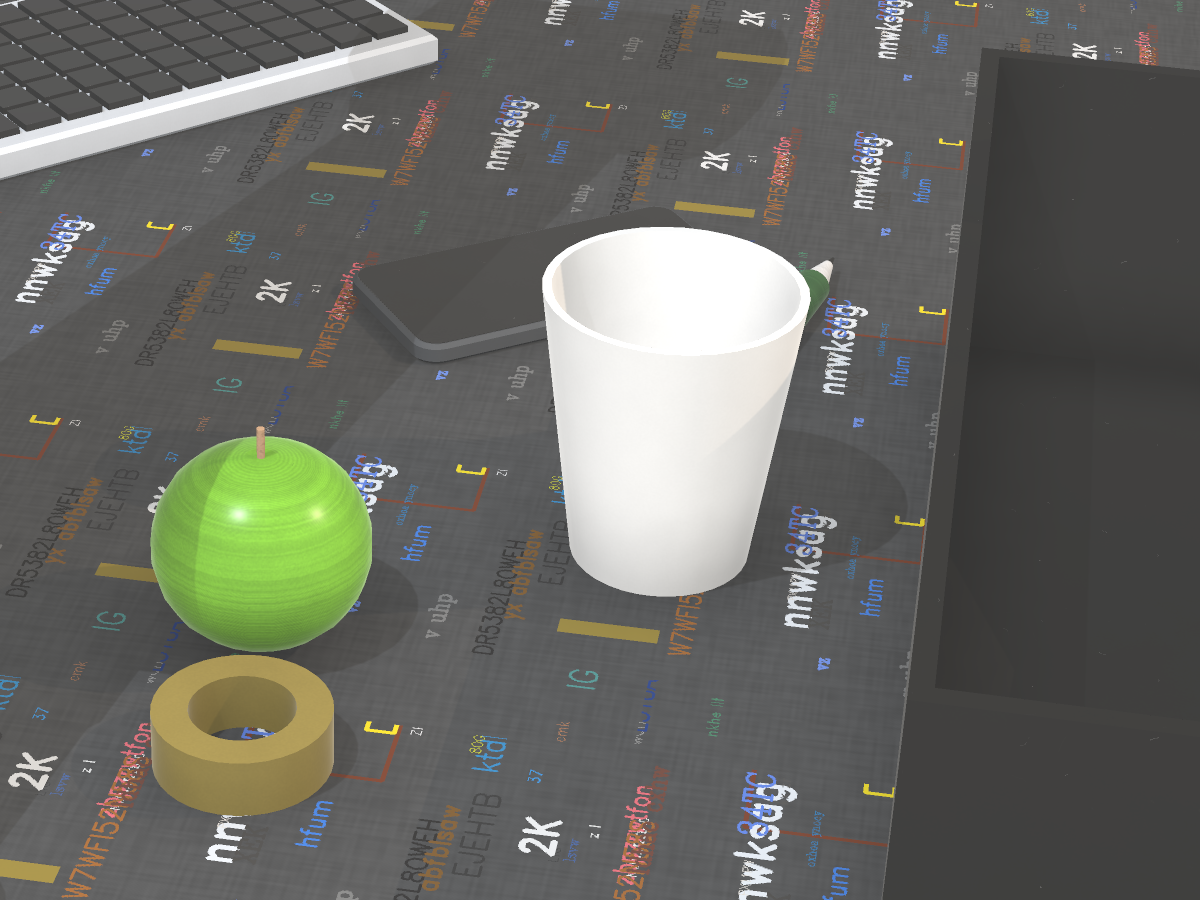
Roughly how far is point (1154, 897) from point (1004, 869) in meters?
0.038

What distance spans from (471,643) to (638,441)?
83mm

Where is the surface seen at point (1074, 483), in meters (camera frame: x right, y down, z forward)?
(0.165, 0.012, 1.059)

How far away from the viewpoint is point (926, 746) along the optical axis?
0.752 meters

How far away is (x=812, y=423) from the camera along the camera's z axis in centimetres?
109.1

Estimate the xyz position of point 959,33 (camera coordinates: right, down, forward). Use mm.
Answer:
(164, -190, 1395)

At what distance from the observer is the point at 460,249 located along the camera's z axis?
1175 mm

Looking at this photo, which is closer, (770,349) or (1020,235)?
(770,349)

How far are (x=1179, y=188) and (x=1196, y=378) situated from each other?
76mm

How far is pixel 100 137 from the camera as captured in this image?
1243 mm

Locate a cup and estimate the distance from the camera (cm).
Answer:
(663,413), 94.6 cm

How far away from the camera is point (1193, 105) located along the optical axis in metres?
1.077

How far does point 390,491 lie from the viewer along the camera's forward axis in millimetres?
1040

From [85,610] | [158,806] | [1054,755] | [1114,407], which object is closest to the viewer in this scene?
[1054,755]

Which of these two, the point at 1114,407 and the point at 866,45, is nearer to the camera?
the point at 1114,407

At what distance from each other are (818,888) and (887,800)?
0.157ft

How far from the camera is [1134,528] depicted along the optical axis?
103.6 cm

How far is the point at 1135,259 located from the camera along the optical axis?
1.111 m
